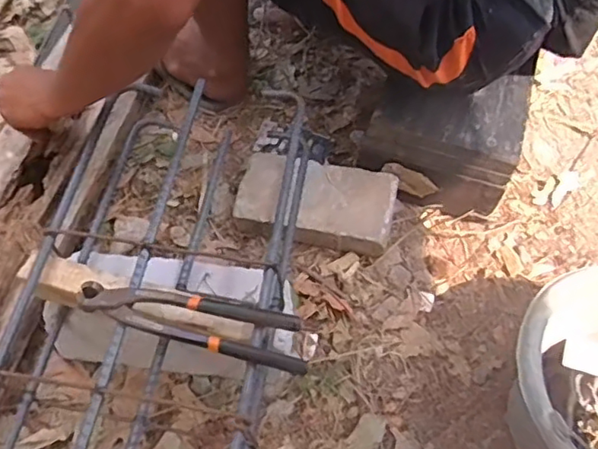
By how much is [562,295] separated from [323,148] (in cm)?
38.1

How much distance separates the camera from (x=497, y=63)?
0.653 m

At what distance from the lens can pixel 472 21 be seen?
0.594m

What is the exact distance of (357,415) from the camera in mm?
684

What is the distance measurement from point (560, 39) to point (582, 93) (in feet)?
1.015

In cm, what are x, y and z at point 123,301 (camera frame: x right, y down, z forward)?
(-15.8, 7.0, 53.3)

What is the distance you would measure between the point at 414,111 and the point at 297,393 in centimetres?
37.3

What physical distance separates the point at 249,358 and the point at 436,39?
36.7cm

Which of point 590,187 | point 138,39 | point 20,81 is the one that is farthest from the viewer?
point 590,187

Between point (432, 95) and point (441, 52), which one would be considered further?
point (432, 95)

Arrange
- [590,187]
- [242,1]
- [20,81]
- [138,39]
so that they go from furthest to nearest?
[590,187]
[242,1]
[20,81]
[138,39]

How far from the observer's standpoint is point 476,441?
67.5 centimetres

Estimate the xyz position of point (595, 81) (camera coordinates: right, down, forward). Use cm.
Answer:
(48.9, -23.5, 97.5)

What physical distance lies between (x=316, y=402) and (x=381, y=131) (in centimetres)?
33.8

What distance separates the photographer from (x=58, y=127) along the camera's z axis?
0.807 meters

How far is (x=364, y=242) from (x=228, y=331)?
0.254 m

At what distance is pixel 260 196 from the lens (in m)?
0.769

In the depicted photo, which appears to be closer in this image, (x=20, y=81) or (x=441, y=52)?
(x=441, y=52)

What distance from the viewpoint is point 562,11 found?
64.7 cm

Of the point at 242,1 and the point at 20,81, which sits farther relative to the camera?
the point at 242,1

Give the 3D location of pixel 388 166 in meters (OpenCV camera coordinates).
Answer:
(0.117, -0.076, 0.773)

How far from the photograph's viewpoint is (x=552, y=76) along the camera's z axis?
96.9 centimetres

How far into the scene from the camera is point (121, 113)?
823 millimetres
